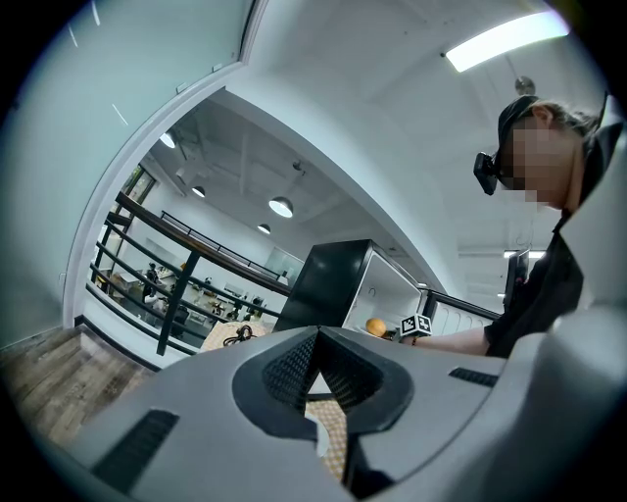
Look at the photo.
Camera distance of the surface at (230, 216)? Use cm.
479.0 centimeters

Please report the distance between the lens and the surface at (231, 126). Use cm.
238.8 centimeters

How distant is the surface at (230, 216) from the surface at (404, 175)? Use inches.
205.9 inches

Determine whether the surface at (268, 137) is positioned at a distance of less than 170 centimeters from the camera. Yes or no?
no

